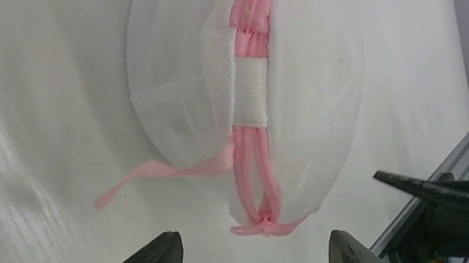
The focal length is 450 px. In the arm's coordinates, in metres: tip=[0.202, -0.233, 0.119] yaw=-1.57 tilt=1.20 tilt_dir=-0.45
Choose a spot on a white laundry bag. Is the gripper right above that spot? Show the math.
White laundry bag: at (246, 46)
Where the gripper would land: (94, 243)
Offset right in the picture ≈ -0.003 m
Offset up in the picture ≈ 0.067 m
Picture right, in the arm's axes = (cos(yaw), sin(yaw)) = (cos(-1.57), sin(-1.57)) = (0.001, -1.000)
Picture up, in the arm's axes = (-sin(yaw), cos(yaw)) = (1.000, 0.001)
Move = offset right × picture right + offset up × picture up = -0.003 × (0.001, -1.000) + 0.067 × (1.000, 0.001) = (0.067, 0.003) m
Target = tip + move = (0.202, -0.233) + (0.067, 0.003) = (0.269, -0.230) m
Distance to move = √(0.067² + 0.003²) = 0.067 m
Lined up (within 0.02 m)? 0.067 ≥ 0.02, so no
